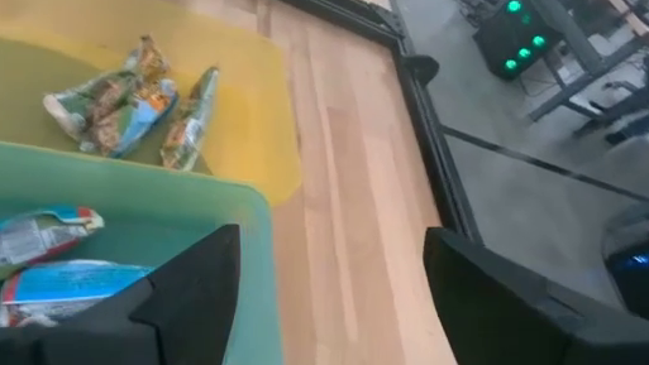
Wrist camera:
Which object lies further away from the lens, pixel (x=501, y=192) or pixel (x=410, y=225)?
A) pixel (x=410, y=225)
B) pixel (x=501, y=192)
B
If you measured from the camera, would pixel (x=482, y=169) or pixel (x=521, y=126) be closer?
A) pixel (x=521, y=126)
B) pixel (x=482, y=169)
B
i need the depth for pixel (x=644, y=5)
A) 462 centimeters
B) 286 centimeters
B
